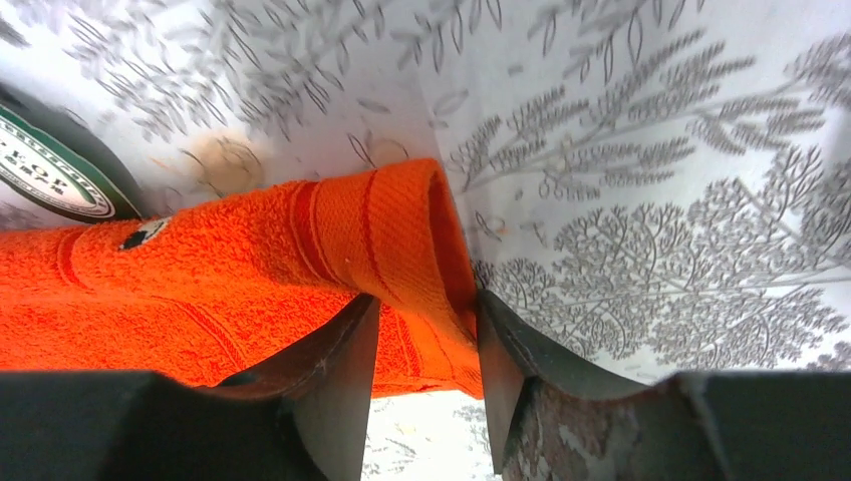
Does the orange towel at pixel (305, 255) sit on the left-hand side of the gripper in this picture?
yes
